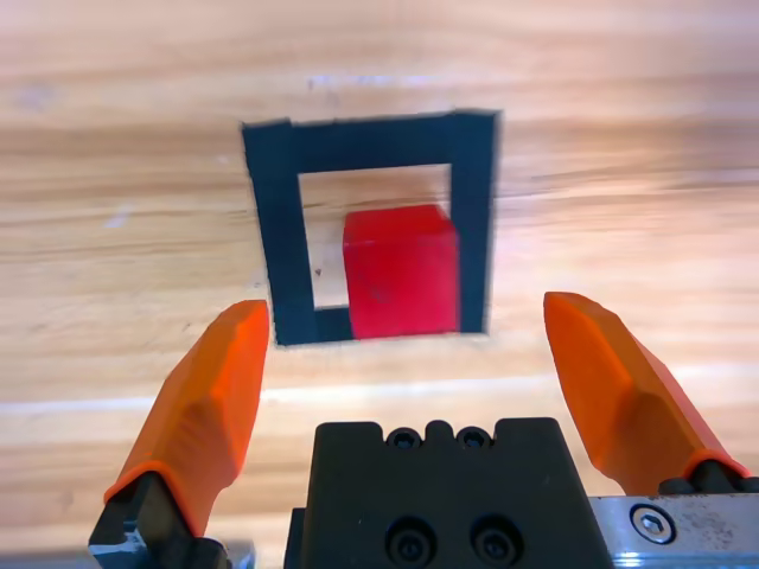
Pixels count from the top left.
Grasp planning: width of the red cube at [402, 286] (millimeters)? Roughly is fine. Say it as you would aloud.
Thirty-nine millimetres

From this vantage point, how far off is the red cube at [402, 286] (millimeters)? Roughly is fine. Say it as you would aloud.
One hundred sixty-nine millimetres

